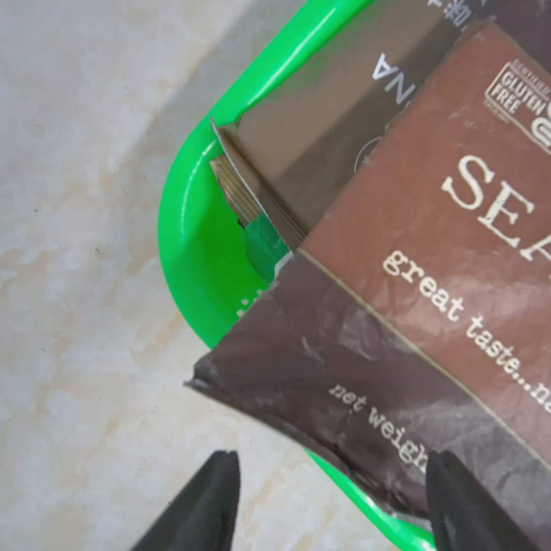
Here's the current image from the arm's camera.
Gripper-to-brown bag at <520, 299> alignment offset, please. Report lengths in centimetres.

6.5 cm right and 3.1 cm up, roughly.

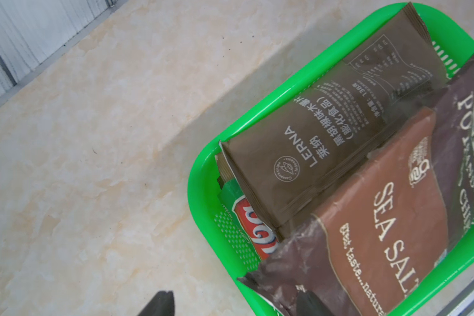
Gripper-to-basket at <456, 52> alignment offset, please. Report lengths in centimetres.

26.9 cm right and 10.0 cm up, roughly.

